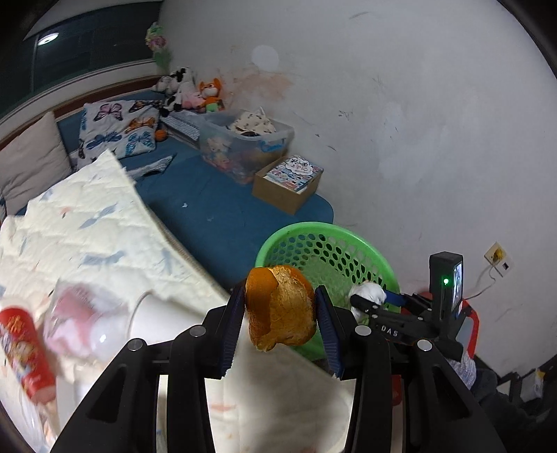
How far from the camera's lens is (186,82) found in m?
1.080

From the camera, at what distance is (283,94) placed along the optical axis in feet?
2.848

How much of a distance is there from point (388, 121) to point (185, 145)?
3.702ft

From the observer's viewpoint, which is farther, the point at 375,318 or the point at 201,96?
the point at 201,96

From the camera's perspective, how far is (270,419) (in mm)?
158

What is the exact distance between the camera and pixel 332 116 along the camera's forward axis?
0.788 metres

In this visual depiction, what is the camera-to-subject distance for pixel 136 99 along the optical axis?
102.6 centimetres

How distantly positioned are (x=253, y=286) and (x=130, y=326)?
128 mm

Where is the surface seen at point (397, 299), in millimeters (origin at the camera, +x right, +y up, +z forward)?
(183, -94, 279)

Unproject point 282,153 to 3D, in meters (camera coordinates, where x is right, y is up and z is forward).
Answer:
(0.023, 0.401, 0.975)

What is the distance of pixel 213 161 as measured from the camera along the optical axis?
98.7 cm

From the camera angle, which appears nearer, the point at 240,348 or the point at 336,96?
the point at 240,348

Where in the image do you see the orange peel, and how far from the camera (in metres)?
(280, 308), 0.105 metres

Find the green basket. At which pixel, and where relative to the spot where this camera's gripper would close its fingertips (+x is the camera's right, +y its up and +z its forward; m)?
(352, 244), offset (0.157, 0.020, 0.300)

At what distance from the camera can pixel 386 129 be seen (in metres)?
0.673

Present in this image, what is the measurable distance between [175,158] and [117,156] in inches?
16.10

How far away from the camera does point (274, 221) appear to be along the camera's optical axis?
2.696ft

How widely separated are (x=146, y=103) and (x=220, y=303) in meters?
1.533

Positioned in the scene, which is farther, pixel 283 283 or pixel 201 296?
pixel 201 296

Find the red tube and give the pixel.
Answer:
[26, 352]
